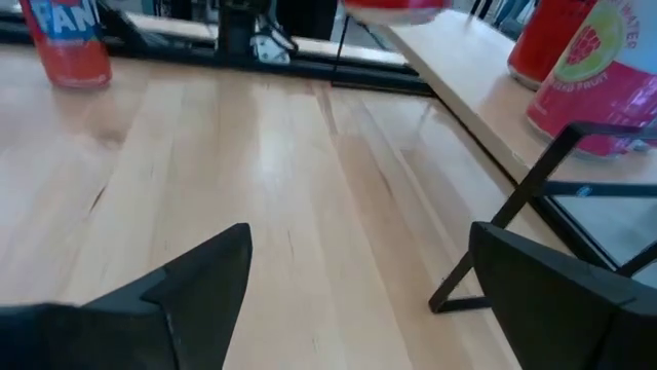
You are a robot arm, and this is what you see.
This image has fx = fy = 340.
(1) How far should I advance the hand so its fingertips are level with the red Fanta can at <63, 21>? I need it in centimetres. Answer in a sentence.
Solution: It's 28.0 cm.
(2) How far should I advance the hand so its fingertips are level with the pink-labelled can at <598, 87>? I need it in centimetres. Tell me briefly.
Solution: Estimated 9.9 cm.
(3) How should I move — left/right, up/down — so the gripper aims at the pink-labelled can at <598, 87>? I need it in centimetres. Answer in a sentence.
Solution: The move is 14.2 cm right and 4.1 cm up.
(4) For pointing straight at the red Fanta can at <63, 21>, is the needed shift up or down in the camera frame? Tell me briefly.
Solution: Up from the camera's view.
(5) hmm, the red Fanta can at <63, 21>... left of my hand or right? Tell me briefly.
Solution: The red Fanta can at <63, 21>? left.
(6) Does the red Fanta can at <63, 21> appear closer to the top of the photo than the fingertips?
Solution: Yes.
